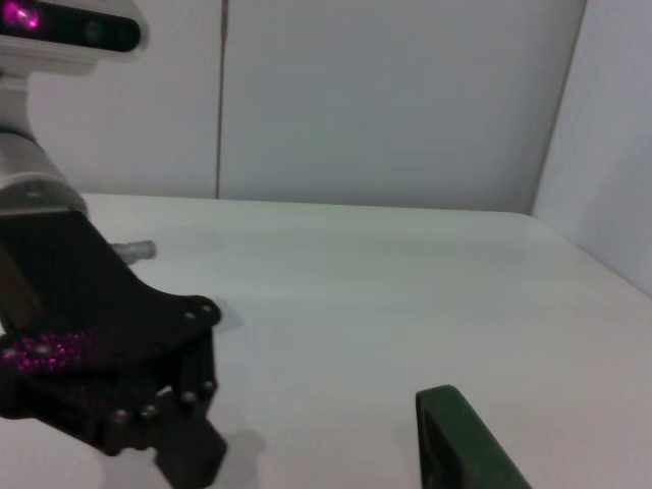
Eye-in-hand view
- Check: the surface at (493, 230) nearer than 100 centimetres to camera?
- Yes
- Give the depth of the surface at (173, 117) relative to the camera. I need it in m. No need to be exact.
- 0.61 metres
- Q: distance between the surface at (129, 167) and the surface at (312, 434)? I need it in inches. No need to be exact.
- 15 inches
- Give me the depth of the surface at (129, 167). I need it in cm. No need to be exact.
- 62 centimetres
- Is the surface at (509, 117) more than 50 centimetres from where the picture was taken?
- Yes
